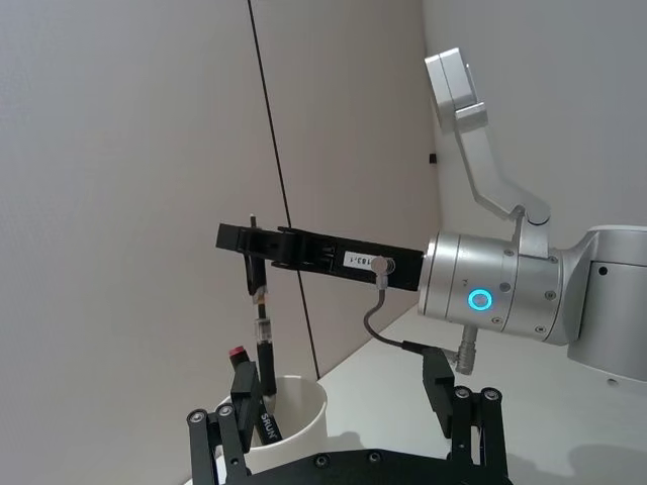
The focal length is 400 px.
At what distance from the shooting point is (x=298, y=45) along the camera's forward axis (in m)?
0.50

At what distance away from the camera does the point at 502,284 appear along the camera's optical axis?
22.8cm

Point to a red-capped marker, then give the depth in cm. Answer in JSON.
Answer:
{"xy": [268, 426], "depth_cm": 31.0}

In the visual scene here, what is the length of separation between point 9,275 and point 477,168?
1.106ft

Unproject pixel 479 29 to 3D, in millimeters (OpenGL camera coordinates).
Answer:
(256, 341, -652)

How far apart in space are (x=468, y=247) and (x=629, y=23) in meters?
0.52

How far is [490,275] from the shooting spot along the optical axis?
230 mm

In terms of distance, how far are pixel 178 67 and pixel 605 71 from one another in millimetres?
571

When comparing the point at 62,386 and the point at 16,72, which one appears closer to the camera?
the point at 16,72

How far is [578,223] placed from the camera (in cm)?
63.9

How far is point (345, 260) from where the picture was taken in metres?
0.26

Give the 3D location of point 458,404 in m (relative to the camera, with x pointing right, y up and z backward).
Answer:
(0.050, -0.063, -0.147)

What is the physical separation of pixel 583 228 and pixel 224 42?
0.60 m

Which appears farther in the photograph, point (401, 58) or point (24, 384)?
point (401, 58)

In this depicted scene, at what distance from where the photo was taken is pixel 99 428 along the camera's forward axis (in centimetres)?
33.6

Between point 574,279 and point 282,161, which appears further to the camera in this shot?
point 282,161

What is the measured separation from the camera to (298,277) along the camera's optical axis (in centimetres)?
51.7

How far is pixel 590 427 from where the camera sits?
0.42 meters
